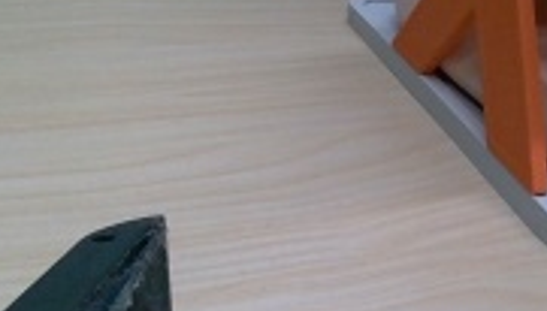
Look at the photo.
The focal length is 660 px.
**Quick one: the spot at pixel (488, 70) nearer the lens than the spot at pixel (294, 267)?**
no

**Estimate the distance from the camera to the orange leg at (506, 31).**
about 0.257 meters

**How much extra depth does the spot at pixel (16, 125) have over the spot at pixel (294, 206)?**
about 0.044 meters

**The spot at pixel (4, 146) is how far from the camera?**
about 0.284 meters

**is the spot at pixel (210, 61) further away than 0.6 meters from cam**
no

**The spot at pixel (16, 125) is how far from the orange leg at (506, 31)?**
about 0.209 meters

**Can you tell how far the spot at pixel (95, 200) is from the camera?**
about 0.254 meters

